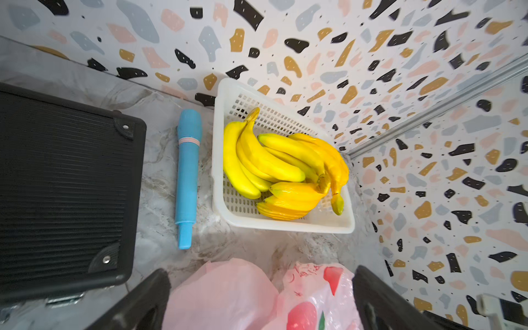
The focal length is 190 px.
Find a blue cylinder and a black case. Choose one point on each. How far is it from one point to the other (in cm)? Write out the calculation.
Blue cylinder: pixel (187, 177), depth ≈ 30.9 cm
Black case: pixel (65, 185), depth ≈ 19.6 cm
Gap in the image plane ≈ 8.4 cm
Depth gap = 30.9 - 19.6 = 11.3 cm
Straight-line distance = sqrt(gap in the image plane^2 + depth gap^2) = sqrt(8.4^2 + 11.3^2) = 14.1 cm
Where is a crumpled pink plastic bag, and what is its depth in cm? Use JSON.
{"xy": [243, 294], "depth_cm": 24.9}
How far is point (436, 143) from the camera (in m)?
0.62
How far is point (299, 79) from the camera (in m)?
0.43
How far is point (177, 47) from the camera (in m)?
0.32
